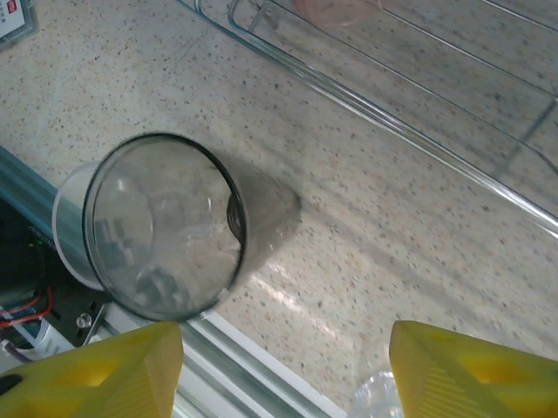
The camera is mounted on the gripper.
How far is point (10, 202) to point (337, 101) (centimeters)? approximately 35.9 centimeters
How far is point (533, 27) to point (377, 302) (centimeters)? approximately 21.0 centimeters
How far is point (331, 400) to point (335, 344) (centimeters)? approximately 4.6 centimeters
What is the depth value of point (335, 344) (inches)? approximately 10.5 inches
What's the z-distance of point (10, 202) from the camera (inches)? approximately 14.3 inches
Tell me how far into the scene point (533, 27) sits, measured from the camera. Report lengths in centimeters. approximately 21.6 centimeters
